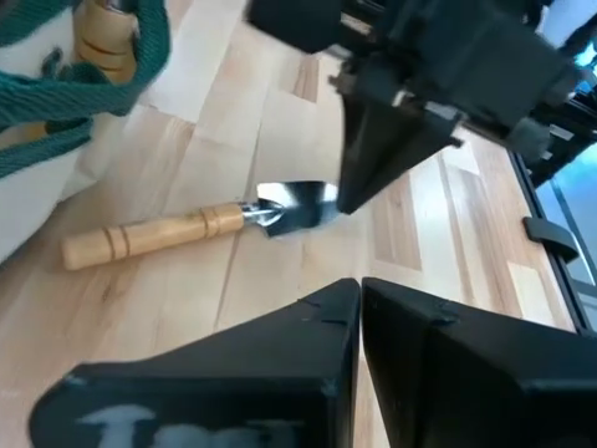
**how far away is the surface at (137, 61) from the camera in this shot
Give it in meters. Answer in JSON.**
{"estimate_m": 0.156}

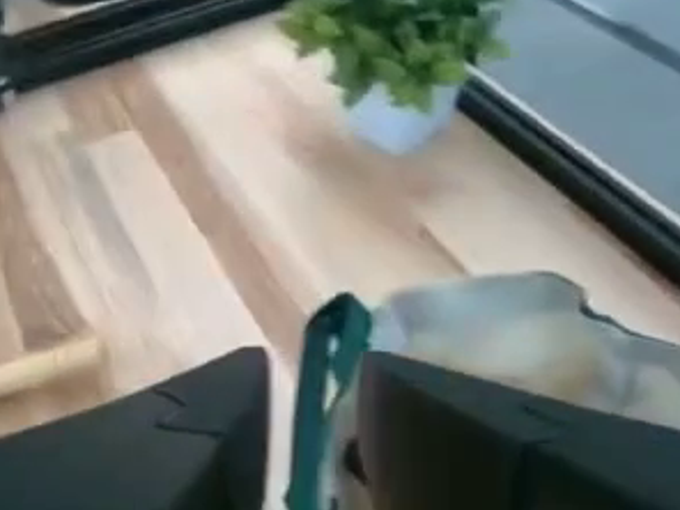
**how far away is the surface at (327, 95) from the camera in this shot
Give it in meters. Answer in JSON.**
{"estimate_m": 0.610}

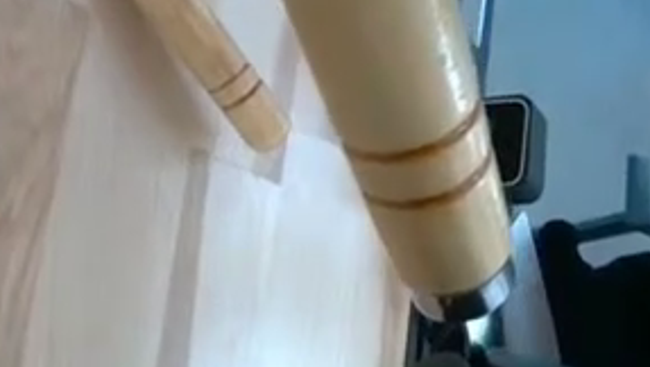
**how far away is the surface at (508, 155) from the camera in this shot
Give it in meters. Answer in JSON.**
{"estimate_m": 0.341}

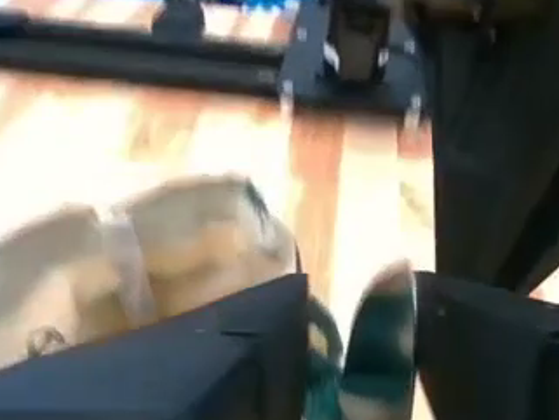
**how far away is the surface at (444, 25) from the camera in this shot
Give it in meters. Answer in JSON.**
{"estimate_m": 0.126}

